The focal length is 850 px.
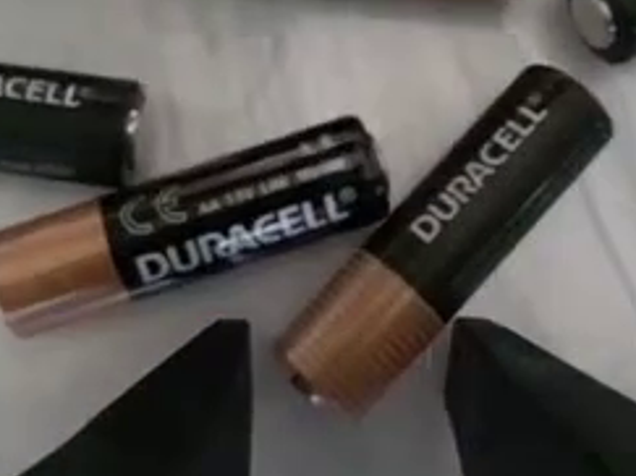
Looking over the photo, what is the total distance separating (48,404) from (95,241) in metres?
0.024

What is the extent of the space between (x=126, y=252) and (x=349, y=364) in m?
0.027

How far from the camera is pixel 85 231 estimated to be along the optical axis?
9.2 centimetres

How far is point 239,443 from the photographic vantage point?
8.6cm

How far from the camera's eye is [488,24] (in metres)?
0.107

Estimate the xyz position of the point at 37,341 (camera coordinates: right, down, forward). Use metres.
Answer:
(-0.034, 0.012, 0.102)

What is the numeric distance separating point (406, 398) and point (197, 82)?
0.153 feet

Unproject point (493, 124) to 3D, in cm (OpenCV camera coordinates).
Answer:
(2.0, -1.3, 9.8)

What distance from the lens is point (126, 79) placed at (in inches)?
4.15

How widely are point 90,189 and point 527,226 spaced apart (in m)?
0.052

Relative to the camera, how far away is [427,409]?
10.3cm

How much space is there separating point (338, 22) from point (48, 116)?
3.8 centimetres

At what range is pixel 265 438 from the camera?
0.335 feet

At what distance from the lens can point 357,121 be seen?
96mm

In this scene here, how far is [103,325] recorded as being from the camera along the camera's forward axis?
103 mm

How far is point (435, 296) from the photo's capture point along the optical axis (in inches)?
3.71

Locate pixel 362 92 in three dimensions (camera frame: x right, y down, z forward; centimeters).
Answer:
(0.5, -1.8, 10.6)

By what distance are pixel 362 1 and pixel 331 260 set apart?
0.033m
